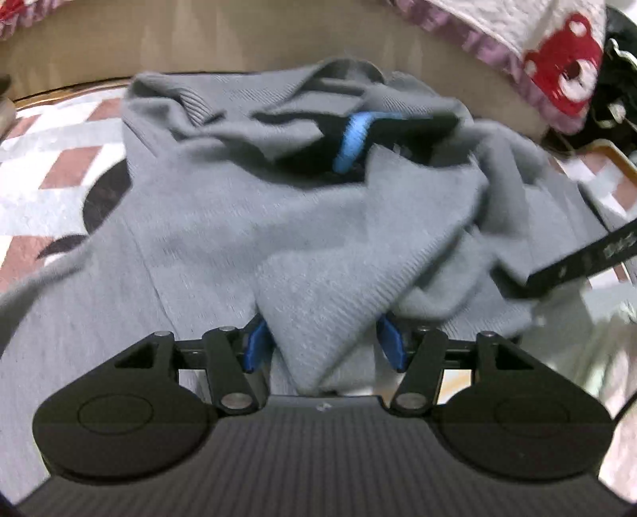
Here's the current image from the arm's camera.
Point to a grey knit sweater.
x=247, y=223
